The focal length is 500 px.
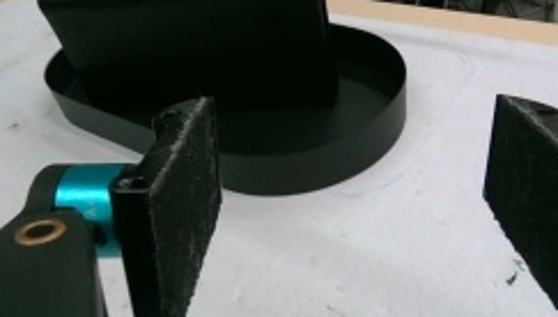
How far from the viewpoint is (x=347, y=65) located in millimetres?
372

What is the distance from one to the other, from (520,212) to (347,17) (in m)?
0.381

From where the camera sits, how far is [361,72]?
362 mm

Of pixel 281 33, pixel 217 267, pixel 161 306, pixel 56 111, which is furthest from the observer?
pixel 56 111

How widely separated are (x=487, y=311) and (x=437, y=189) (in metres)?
0.077

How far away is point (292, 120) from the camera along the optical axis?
13.27 inches

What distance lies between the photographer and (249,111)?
35.5cm

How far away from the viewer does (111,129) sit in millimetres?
344

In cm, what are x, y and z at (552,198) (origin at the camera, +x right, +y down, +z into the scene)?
(4.8, 0.7, 8.4)

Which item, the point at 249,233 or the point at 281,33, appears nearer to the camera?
the point at 249,233

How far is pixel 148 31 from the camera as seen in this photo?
12.99 inches

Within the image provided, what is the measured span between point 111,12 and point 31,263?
0.291m

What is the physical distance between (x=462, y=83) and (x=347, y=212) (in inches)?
5.49

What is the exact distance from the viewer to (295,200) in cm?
27.8

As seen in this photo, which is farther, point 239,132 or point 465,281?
point 239,132

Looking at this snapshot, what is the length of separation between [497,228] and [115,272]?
0.634 ft

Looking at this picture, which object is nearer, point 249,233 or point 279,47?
point 249,233

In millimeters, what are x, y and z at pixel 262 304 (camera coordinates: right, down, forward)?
(-7, 67, 230)

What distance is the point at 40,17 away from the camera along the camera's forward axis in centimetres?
59.3

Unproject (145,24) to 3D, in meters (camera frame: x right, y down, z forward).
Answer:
(-0.085, -0.086, 0.327)

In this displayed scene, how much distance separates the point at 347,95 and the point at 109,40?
16.5 centimetres

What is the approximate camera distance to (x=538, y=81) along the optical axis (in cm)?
32.2

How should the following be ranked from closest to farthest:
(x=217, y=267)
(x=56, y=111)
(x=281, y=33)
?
(x=217, y=267) < (x=281, y=33) < (x=56, y=111)
